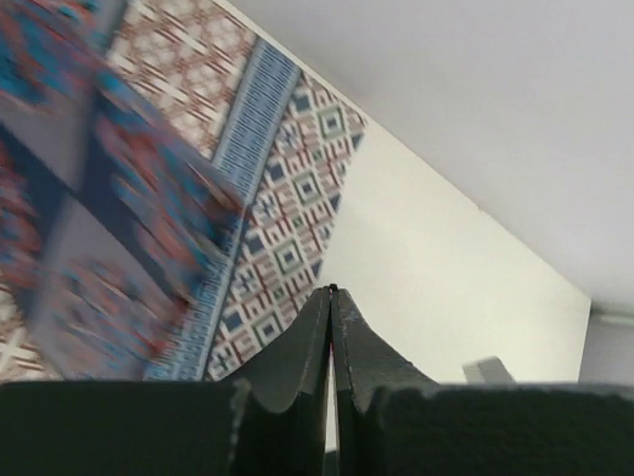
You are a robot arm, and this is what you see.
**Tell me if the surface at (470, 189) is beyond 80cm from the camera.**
No

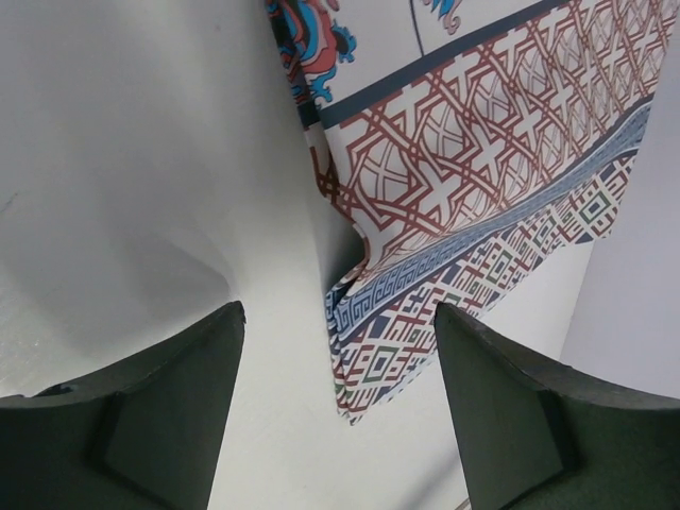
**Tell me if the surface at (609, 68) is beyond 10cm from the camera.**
Yes

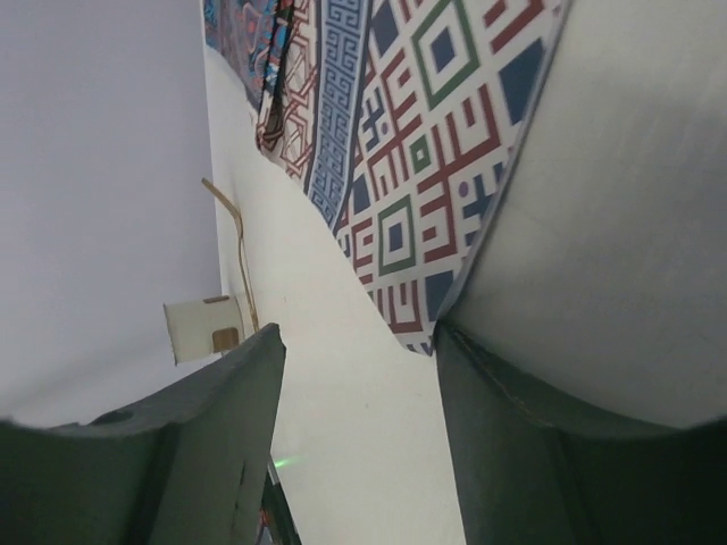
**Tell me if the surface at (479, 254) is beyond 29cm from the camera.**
No

